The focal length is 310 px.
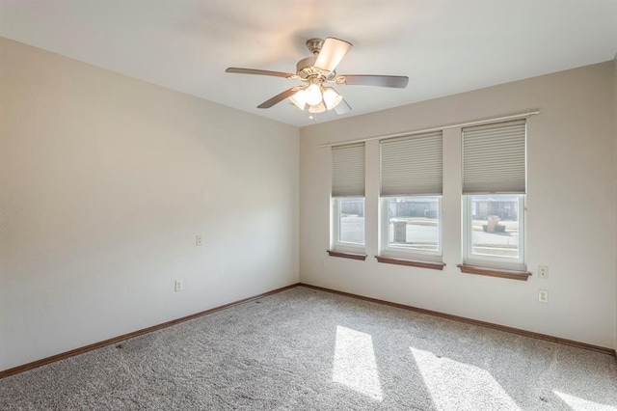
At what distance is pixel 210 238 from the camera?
3680 millimetres

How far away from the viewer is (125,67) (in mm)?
2779

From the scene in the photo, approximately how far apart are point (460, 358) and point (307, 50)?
2819 millimetres

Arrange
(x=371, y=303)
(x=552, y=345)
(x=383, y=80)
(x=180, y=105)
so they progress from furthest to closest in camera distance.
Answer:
1. (x=371, y=303)
2. (x=180, y=105)
3. (x=552, y=345)
4. (x=383, y=80)

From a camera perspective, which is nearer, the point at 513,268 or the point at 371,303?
the point at 513,268

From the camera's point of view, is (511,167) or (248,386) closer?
(248,386)

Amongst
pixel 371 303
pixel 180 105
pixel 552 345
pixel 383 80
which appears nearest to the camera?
pixel 383 80

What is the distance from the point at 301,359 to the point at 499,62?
3047 mm

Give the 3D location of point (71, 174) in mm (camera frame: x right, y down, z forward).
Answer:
(-2019, -267, 2627)

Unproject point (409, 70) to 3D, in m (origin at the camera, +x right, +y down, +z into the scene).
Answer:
(0.92, -1.23, 2.82)

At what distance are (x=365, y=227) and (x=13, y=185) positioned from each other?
3553 mm

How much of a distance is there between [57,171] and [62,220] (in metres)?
0.41

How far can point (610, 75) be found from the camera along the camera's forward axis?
2641 millimetres

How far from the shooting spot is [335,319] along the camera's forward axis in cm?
343

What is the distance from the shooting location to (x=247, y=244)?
4.11 meters

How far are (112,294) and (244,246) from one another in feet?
5.18

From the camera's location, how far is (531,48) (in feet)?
8.00

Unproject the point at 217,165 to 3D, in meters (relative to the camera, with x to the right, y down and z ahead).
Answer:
(-1.11, -0.49, 3.75)

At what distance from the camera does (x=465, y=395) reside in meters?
2.09

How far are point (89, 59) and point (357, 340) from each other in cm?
345

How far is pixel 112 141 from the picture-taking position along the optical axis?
9.42 ft

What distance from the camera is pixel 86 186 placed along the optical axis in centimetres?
271

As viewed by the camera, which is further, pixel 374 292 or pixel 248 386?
pixel 374 292
